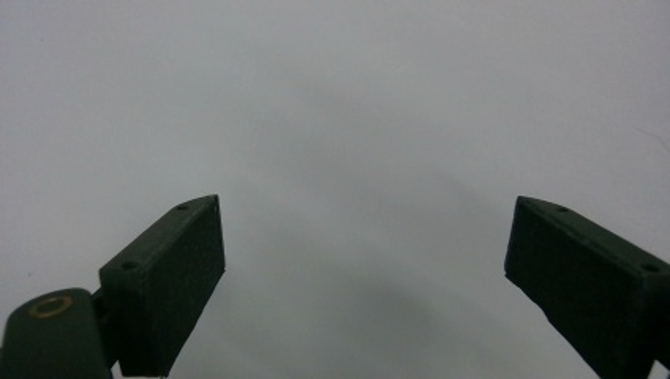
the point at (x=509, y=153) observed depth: 16.4 cm.
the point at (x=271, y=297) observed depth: 11.2 cm.
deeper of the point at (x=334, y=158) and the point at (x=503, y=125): The point at (x=503, y=125).
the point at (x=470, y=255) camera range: 13.6 cm.
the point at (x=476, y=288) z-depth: 13.2 cm.
